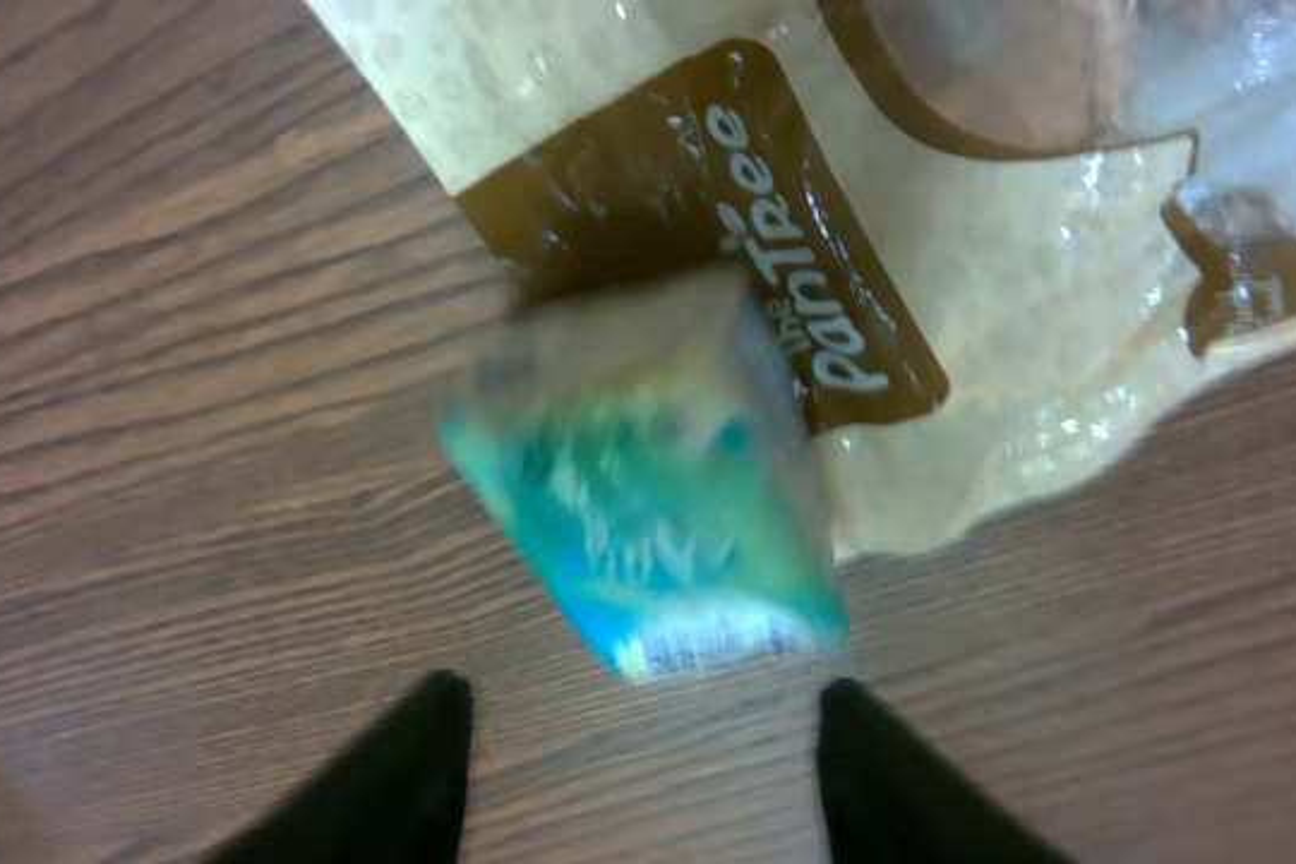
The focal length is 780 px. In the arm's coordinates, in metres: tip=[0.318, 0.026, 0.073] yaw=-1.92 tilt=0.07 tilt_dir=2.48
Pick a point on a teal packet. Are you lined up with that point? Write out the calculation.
Teal packet: at (622, 421)
Where the gripper would land: (654, 569)
Error right in the image ≈ -0.005 m
Error up in the image ≈ 0.023 m
Image right, in the arm's axes = (cos(yaw), sin(yaw)) = (cos(-1.92), sin(-1.92)) = (-0.342, -0.940)
Image up, in the arm's axes = (-sin(yaw), cos(yaw)) = (0.940, -0.342)
Move = error right · image right + error up · image up = -0.005 · (-0.342, -0.940) + 0.023 · (0.940, -0.342) = (0.023, -0.003) m
Target = tip + move = (0.318, 0.026) + (0.023, -0.003) = (0.341, 0.023) m
Distance to move = √(0.023² + (-0.003)²) = 0.023 m
Lined up (within 0.02 m)? 0.023 ≥ 0.02, so no
